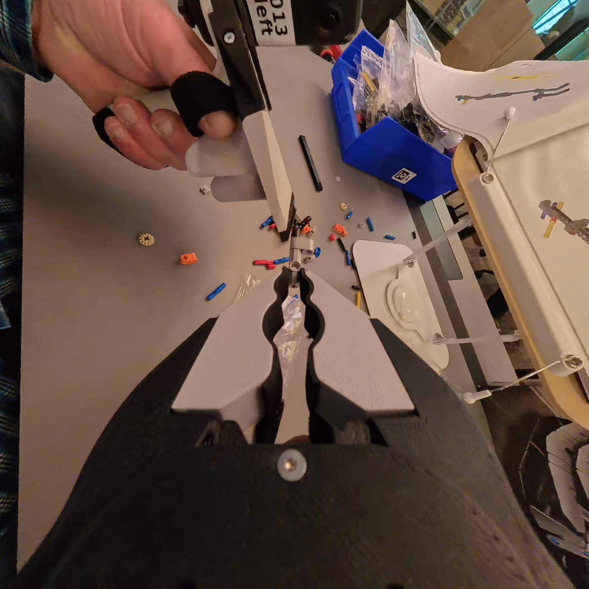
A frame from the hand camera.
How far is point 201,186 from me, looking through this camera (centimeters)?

~28.7 centimeters

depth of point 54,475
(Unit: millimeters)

~163 millimeters

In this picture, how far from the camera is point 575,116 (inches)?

~9.7 inches

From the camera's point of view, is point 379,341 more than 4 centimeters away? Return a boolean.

True

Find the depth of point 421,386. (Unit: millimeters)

~70 millimeters

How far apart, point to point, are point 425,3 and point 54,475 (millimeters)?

~6274 millimeters

